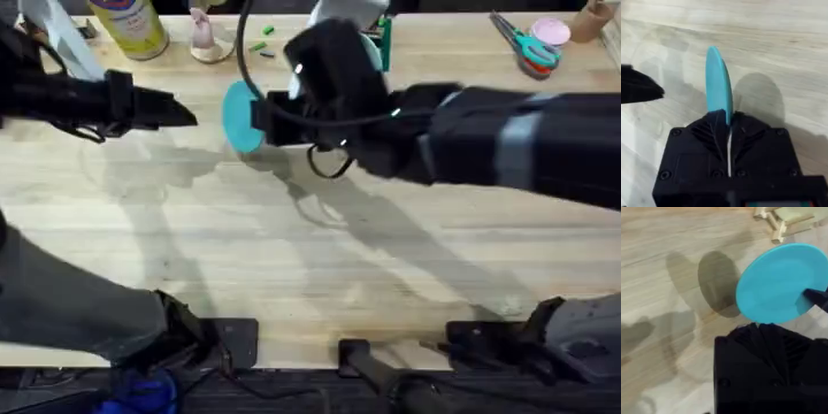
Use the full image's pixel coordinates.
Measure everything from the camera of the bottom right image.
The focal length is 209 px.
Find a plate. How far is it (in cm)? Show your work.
Location: (784, 282)
Edges: (748, 317), (817, 248)
Size in the image = sqrt((817 - 748)**2 + (317 - 248)**2) = 98 px
Physical size ~ 11.1 cm
Distance = focal length * physical size / size in the image = 209 * 11.1 / 98 = 23.7 cm
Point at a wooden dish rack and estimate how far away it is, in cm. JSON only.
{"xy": [784, 217], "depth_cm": 40.1}
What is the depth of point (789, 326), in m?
0.476
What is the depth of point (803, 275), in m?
0.249
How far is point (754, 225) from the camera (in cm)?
37.0
